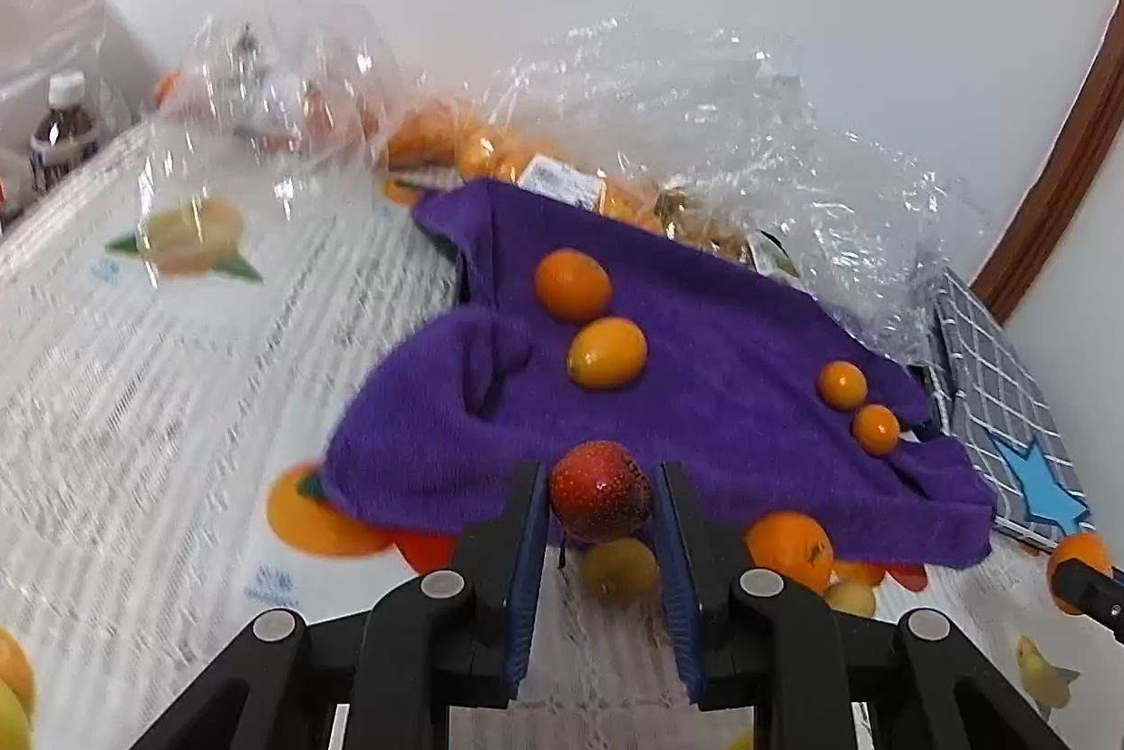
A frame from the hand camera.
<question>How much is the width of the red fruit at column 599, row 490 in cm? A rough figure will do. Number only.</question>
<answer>2</answer>
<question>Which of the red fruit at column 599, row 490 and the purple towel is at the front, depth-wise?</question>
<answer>red fruit</answer>
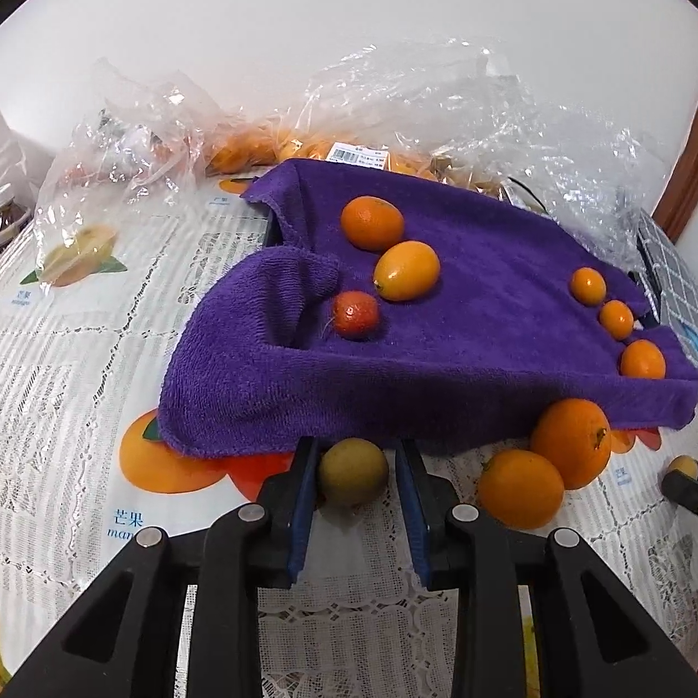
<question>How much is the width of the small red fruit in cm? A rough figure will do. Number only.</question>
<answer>2</answer>
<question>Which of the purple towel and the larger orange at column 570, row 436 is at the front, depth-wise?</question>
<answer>larger orange</answer>
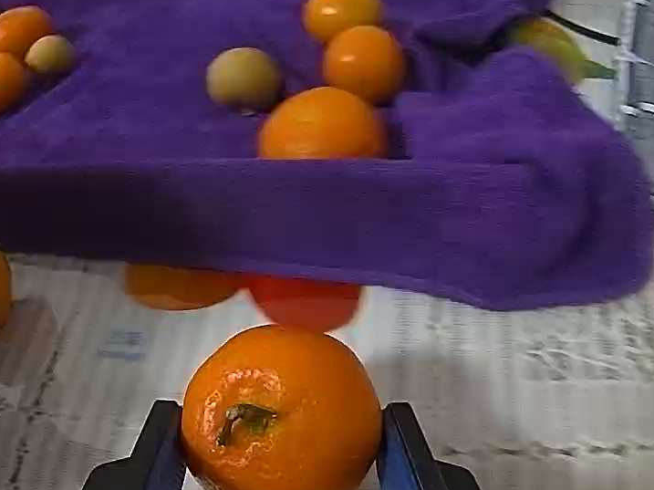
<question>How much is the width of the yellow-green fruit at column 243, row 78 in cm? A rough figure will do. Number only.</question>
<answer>3</answer>
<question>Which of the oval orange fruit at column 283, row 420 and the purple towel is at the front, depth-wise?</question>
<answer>oval orange fruit</answer>
